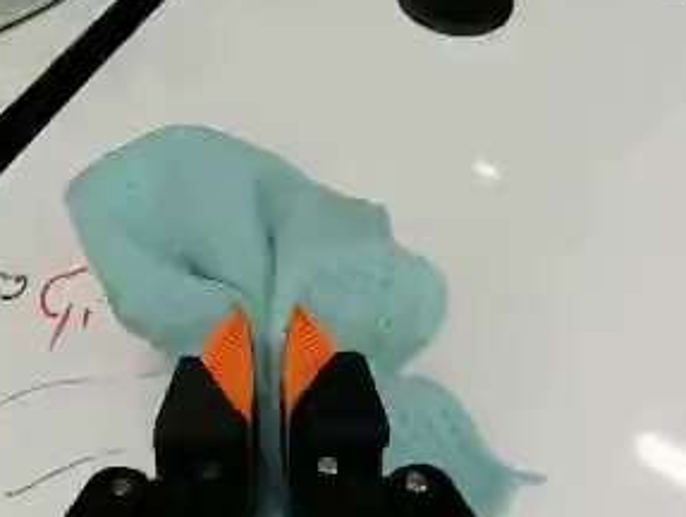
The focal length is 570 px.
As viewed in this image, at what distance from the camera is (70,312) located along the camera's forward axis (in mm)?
299

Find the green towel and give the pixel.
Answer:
[216, 214]

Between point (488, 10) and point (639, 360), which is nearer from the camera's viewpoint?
point (639, 360)

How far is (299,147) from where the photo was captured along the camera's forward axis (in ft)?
1.204

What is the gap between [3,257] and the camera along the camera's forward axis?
1.004 feet

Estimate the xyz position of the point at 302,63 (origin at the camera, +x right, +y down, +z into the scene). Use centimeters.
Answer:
(-3.0, -13.8, 39.7)

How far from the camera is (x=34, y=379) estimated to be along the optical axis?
0.281 m

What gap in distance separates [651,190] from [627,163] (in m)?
0.022

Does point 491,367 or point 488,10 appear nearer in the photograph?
point 491,367

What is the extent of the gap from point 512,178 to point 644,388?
13.9 cm

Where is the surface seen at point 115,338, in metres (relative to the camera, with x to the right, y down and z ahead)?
(-0.123, 0.043, 0.296)

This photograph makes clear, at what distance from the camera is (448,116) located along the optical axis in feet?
1.286

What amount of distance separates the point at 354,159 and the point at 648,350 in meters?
0.196

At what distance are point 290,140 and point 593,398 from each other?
227 millimetres

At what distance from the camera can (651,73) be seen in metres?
0.428

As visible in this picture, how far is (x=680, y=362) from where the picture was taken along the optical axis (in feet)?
1.103

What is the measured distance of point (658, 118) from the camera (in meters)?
0.410

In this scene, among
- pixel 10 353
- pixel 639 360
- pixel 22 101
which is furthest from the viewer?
pixel 22 101
